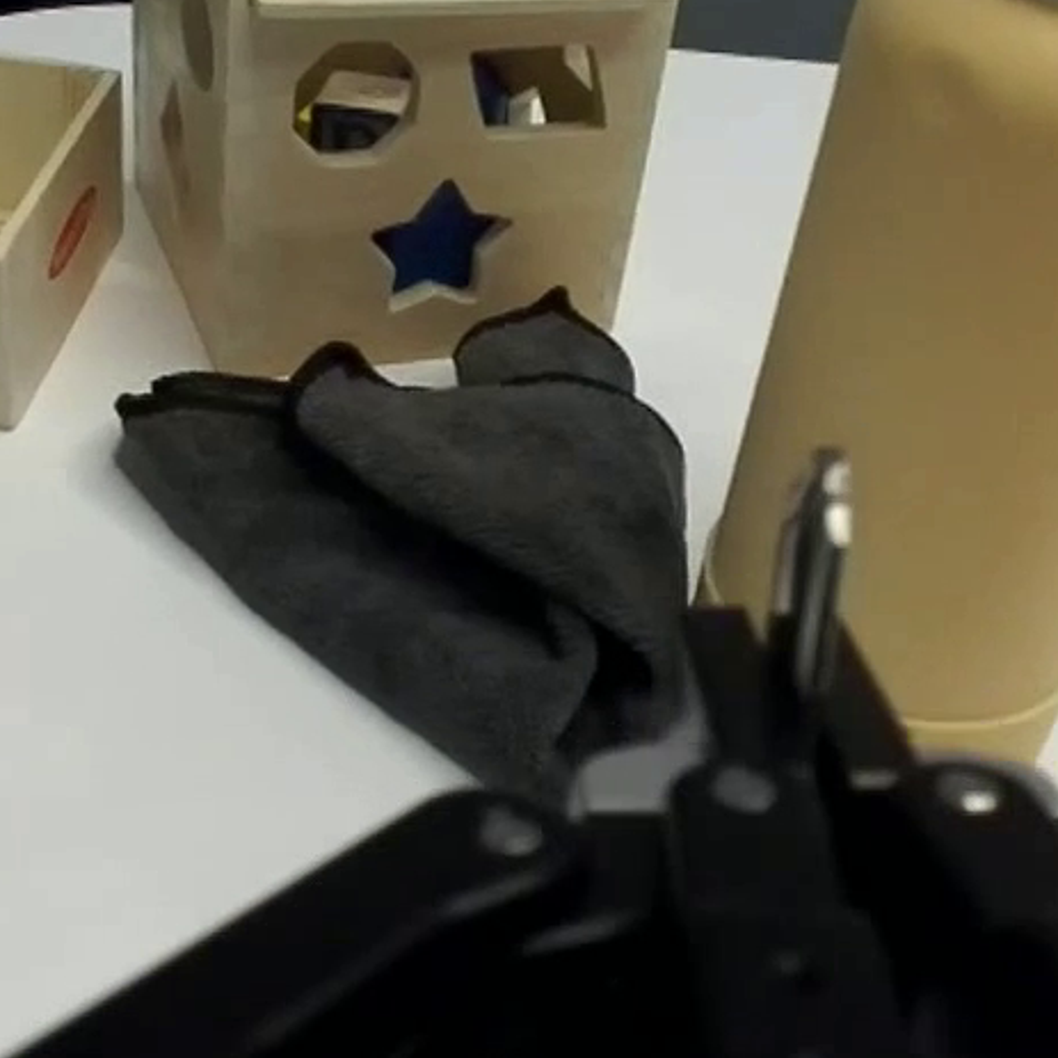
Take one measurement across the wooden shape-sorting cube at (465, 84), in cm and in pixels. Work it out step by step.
Actual size ≈ 18.1 cm
Edge pixels: (133, 84), (659, 84)
Apparent size = 659 − 133 = 526 px
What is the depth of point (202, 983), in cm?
10.3
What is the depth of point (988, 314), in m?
0.32
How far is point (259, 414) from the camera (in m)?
0.47
